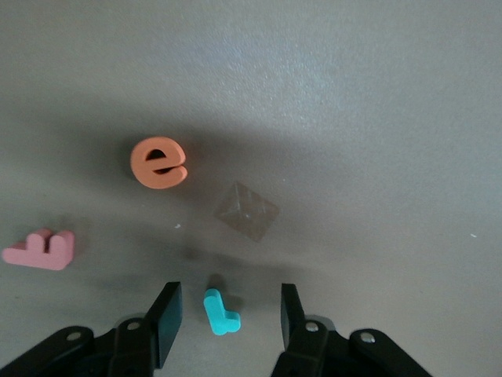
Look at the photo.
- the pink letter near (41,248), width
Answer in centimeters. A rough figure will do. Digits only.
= 2
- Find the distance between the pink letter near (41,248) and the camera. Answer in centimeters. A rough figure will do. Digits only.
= 15
